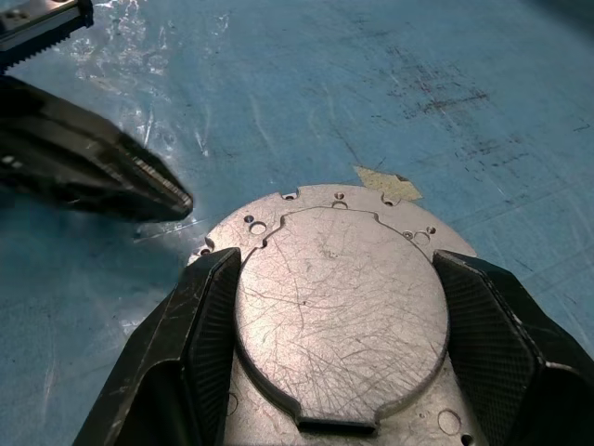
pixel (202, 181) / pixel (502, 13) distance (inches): 13.0
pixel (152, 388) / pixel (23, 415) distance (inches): 3.2
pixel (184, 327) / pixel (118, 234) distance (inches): 3.8
